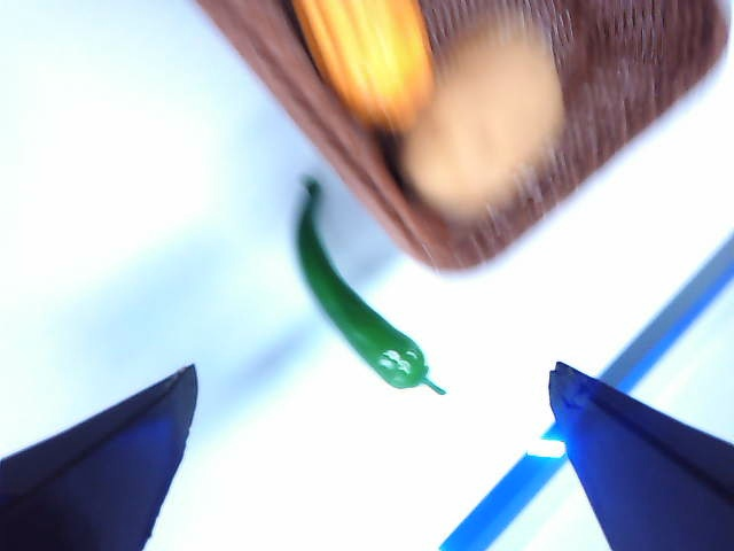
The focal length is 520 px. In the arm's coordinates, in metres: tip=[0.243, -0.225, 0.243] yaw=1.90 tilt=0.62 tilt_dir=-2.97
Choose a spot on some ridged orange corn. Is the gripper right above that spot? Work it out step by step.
Ridged orange corn: pixel (368, 45)
Where the gripper would land: (338, 400)
Offset right in the image ≈ 0.005 m
Offset up in the image ≈ 0.158 m
Image right, in the arm's axes = (cos(yaw), sin(yaw)) = (cos(1.90), sin(1.90)) = (-0.323, 0.946)
Image up, in the arm's axes = (-sin(yaw), cos(yaw)) = (-0.946, -0.323)
Move = offset right × image right + offset up × image up = 0.005 × (-0.323, 0.946) + 0.158 × (-0.946, -0.323) = (-0.151, -0.046) m
Goal = tip + move = (0.243, -0.225) + (-0.151, -0.046) = (0.092, -0.271) m
Length of the move = √((-0.151)² + (-0.046)²) = 0.158 m
Lined up (within 0.02 m)? 0.158 ≥ 0.02, so no
